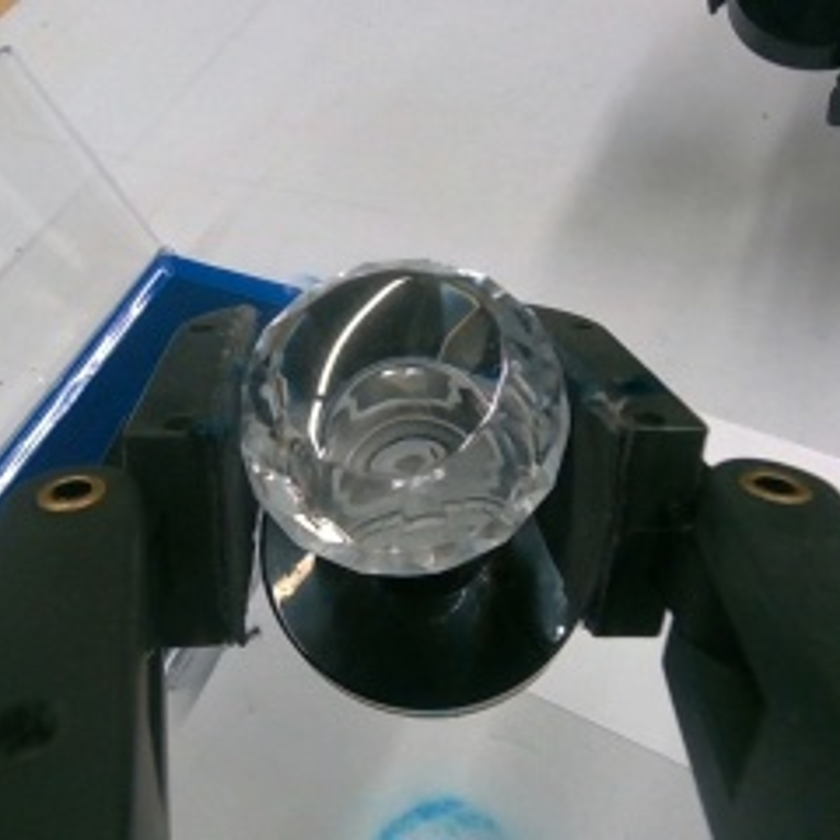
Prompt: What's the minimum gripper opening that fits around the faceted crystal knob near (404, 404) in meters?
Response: 0.039

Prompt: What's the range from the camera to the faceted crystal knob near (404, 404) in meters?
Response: 0.094

